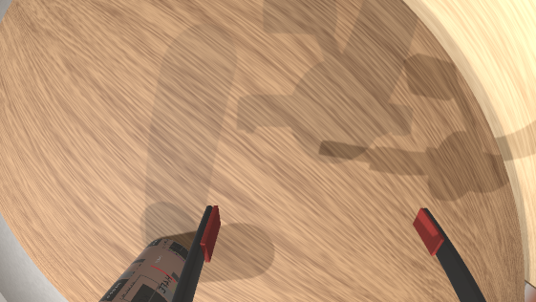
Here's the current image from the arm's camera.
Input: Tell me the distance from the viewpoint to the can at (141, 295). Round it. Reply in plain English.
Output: It's 13 cm away.
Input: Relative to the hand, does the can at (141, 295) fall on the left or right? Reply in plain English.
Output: Left, judging by the image.
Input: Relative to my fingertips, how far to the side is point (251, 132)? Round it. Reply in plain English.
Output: It's 5 cm left.
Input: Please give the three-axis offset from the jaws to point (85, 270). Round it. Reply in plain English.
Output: Move 31 cm left, 17 cm down and 4 cm forward.
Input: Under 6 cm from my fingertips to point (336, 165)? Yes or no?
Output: No.
